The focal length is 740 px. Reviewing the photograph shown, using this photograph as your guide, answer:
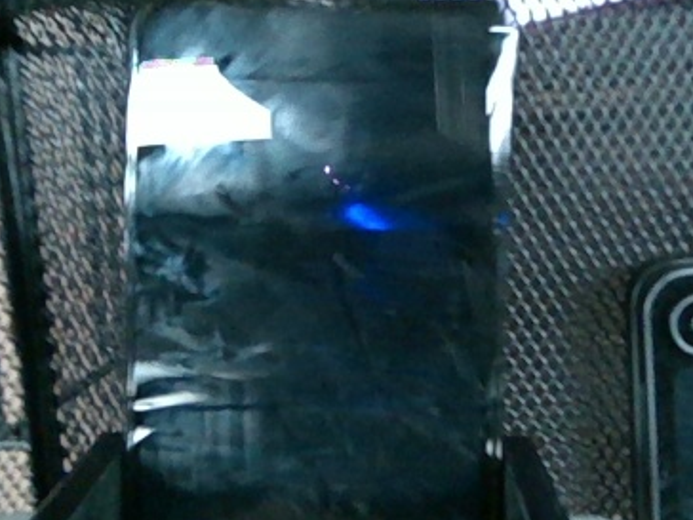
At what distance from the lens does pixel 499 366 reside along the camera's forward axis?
13.8cm

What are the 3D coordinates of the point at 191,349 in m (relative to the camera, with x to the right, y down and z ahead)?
(-0.029, 0.016, 0.140)

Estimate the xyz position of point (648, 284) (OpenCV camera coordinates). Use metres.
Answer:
(0.060, 0.005, 0.145)

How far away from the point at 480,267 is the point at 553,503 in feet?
0.14

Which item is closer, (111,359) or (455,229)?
(455,229)

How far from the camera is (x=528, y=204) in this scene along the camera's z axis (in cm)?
27.2

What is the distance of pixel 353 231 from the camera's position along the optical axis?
135mm

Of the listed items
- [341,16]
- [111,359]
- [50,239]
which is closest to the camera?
[341,16]

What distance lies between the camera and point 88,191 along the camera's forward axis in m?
0.17

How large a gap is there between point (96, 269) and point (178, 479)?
56 mm

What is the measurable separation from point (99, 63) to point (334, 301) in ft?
0.24

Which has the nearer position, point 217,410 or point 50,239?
point 217,410

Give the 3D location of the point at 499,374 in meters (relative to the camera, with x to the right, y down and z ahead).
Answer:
(0.028, 0.021, 0.138)

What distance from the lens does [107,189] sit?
0.564ft

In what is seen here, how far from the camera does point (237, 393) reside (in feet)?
0.46

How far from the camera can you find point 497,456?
14.0 cm

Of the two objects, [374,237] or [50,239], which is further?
[50,239]

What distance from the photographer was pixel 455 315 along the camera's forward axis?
0.14 m

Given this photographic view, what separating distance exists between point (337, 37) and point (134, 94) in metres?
0.04

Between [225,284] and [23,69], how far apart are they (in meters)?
0.06

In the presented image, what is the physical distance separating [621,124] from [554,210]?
1.60 inches

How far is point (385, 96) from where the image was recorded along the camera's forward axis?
131mm

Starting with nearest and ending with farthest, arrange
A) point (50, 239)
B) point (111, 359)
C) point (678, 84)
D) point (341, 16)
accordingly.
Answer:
1. point (341, 16)
2. point (50, 239)
3. point (111, 359)
4. point (678, 84)
